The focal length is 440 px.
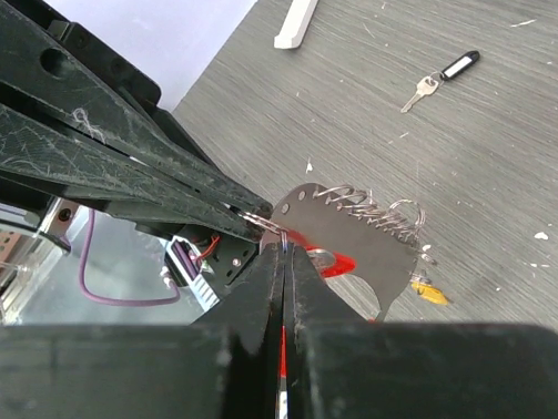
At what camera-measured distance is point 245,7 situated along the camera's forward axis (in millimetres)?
791

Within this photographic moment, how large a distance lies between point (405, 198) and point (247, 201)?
14.33 inches

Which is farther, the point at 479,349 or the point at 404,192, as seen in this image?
the point at 404,192

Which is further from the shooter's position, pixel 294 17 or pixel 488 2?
pixel 294 17

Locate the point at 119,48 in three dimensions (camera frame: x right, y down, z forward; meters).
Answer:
(-0.260, -0.263, 0.709)

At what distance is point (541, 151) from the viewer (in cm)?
41.4

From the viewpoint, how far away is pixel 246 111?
670 mm

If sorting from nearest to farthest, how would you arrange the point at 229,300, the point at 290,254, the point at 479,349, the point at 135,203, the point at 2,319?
1. the point at 479,349
2. the point at 229,300
3. the point at 290,254
4. the point at 135,203
5. the point at 2,319

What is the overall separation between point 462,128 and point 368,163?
0.364ft

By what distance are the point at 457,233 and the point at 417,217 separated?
4.4 cm

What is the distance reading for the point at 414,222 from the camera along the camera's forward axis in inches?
18.24

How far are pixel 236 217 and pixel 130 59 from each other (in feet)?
2.23

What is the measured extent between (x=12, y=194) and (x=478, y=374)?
0.18 m

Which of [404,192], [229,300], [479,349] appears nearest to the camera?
[479,349]

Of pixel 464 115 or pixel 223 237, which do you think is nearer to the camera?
pixel 464 115

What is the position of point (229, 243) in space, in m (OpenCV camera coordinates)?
(-0.067, 0.045, 0.589)

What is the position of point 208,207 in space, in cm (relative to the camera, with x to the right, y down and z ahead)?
(-2.3, -0.1, 14.3)

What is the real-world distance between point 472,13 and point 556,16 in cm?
9.0

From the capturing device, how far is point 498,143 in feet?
1.44

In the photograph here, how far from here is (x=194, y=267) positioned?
2.064ft

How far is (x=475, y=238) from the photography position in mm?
425

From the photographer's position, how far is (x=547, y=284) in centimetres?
37.9

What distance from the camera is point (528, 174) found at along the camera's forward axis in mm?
415
